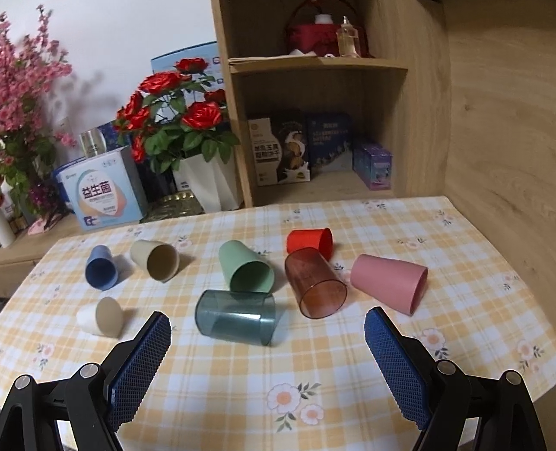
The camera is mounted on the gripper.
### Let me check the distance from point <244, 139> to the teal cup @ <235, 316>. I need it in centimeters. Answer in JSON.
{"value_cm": 45.6}

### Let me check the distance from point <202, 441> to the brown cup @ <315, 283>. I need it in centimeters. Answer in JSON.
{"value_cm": 23.5}

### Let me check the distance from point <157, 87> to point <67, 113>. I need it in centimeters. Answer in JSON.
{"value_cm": 77.9}

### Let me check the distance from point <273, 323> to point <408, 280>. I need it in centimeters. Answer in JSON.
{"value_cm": 19.0}

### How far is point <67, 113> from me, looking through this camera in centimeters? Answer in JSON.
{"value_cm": 80.5}

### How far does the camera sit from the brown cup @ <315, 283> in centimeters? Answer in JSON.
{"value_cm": 32.7}

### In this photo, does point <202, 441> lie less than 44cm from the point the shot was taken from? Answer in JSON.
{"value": true}

